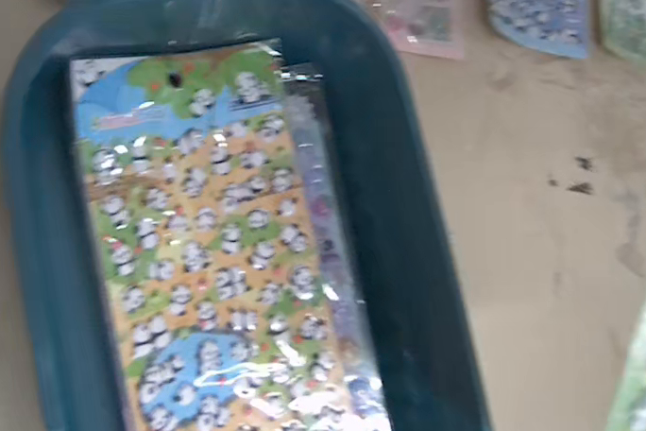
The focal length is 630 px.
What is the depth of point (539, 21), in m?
0.432
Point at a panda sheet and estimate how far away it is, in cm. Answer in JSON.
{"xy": [245, 422], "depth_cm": 26.4}
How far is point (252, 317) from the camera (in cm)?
27.4
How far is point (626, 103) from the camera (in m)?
0.469
